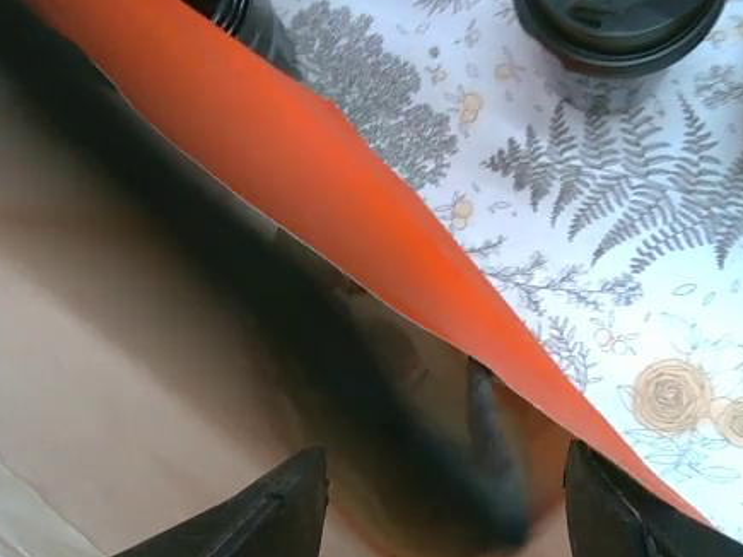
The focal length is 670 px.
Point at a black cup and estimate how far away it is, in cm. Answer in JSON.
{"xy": [615, 19], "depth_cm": 26.2}
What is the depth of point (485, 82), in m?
0.374
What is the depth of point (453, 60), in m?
0.376
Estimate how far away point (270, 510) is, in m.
0.105
